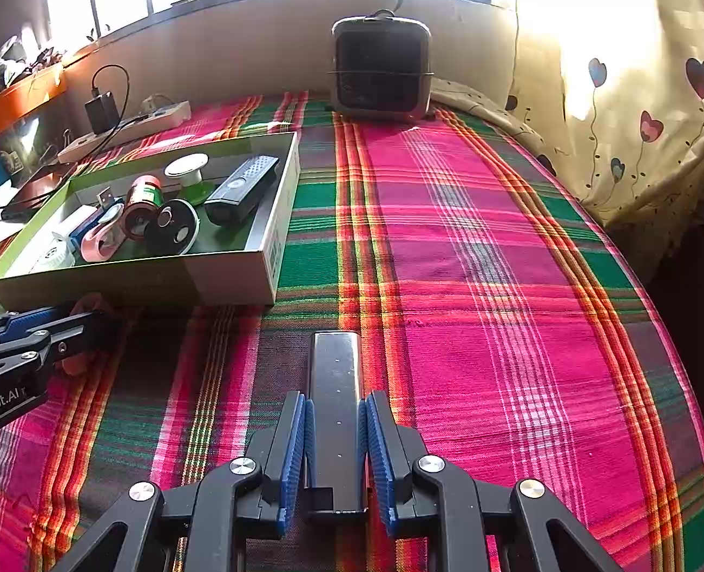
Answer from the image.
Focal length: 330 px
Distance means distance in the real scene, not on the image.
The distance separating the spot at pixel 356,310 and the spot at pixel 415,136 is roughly 257 mm.
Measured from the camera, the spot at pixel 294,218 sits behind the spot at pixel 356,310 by 55 mm.
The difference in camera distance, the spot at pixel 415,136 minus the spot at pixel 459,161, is 47 mm.
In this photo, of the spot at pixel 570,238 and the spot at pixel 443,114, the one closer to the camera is the spot at pixel 570,238.
